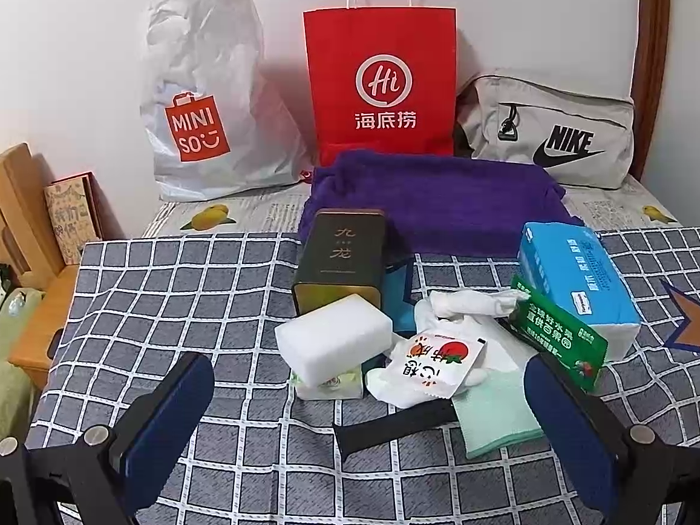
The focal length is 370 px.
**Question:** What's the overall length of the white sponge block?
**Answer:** I'd guess 3.3 in.

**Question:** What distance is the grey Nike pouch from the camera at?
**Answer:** Maybe 22.1 in.

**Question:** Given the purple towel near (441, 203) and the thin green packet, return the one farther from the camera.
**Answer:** Probably the purple towel.

